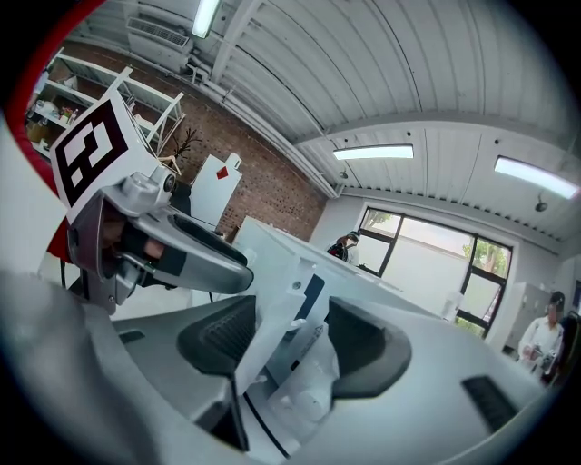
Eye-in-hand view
Is the camera more than 500 cm away from the spot at pixel (268, 173)? (Y/N) N
Please report the distance between the lens and the spot at pixel (224, 213). Measure in centimetres. Just the number. 236
Let me know the depth of the spot at pixel (349, 164). Measure in centimetres. Just the number. 255
Which is nearer to us in this shot, the spot at pixel (395, 196) or the spot at pixel (327, 115)? spot at pixel (327, 115)
Tell me which of the spot at pixel (249, 205) and the spot at pixel (271, 135) is more distant from the lens. spot at pixel (249, 205)
If you stretched a string from the spot at pixel (271, 135) straight to the spot at pixel (224, 213), how long would it be, in centimetres? Just the number. 164
